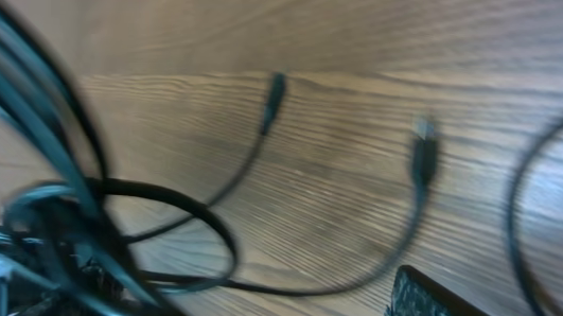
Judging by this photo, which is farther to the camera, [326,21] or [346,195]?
[326,21]

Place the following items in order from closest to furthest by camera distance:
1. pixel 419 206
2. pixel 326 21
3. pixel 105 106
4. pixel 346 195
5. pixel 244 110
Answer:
pixel 419 206 → pixel 346 195 → pixel 326 21 → pixel 244 110 → pixel 105 106

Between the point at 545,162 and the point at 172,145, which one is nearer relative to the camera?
the point at 545,162

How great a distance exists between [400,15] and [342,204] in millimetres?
139

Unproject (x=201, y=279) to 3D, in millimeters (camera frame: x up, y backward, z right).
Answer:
(-132, -370, -87)

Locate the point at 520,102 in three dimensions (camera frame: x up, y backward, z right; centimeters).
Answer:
(3.0, -19.0, 12.7)

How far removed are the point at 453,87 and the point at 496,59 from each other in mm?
26

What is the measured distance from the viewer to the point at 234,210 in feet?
1.123

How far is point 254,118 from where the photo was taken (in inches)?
13.07

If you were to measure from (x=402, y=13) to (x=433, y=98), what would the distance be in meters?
0.065

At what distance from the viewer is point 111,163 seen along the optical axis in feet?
1.879

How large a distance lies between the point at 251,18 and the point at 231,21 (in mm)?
33

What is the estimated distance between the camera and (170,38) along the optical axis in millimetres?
464

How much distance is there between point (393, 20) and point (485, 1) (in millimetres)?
55

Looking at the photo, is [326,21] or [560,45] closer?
[560,45]

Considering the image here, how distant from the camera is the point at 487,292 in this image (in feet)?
0.635

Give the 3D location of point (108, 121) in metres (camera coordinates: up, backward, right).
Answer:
(0.066, -0.602, -0.313)

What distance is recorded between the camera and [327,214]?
26.8 cm

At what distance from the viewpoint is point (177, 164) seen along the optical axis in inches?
16.67

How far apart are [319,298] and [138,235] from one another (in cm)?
31.8

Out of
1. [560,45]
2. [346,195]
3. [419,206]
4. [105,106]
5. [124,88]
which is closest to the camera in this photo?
[560,45]

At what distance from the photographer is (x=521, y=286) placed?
18.4 centimetres

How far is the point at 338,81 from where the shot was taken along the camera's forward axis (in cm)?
27.0
